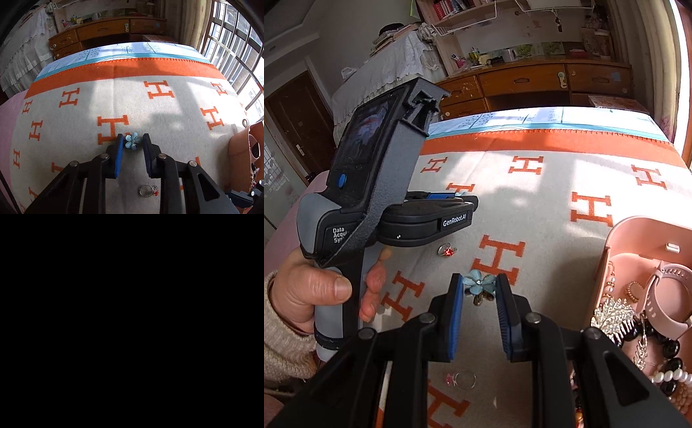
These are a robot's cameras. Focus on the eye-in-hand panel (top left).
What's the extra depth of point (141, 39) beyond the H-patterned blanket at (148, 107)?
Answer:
about 0.622 m
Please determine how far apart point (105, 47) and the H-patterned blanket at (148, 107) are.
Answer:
about 0.291 m
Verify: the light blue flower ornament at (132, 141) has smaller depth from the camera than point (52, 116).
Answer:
yes
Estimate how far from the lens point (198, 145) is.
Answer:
about 0.117 m
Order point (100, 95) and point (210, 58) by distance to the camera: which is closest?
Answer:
point (100, 95)
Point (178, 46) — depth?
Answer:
about 0.301 m
